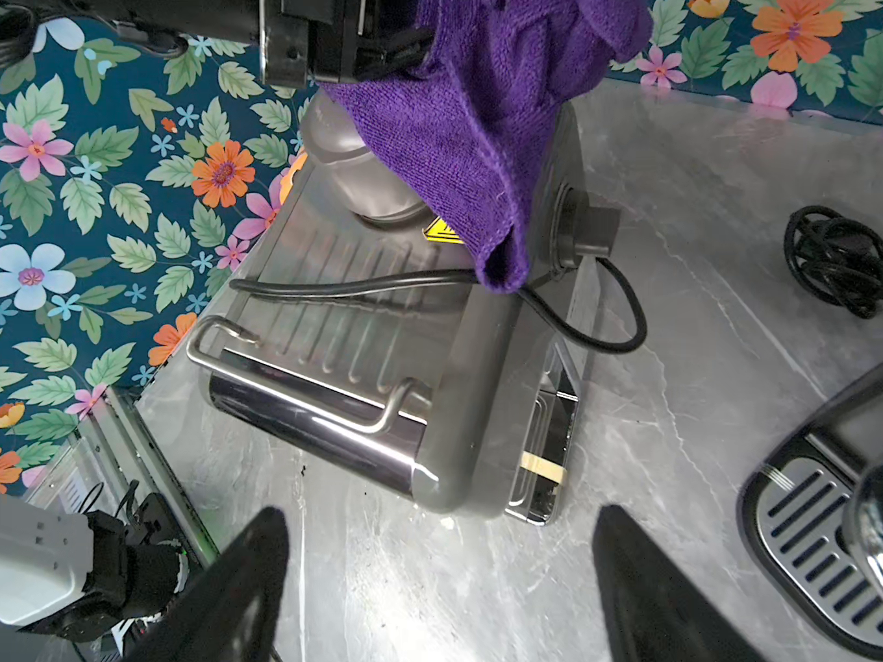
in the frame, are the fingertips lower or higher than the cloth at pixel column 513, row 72 lower
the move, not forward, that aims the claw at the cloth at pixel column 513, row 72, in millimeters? right by 31 / up by 80
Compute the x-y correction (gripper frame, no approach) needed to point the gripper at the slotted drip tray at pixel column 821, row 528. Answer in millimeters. right by 268 / down by 188
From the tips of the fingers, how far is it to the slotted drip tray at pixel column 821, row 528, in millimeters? 354
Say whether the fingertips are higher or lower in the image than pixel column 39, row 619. higher
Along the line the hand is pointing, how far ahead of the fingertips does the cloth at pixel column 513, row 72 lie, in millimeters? 121
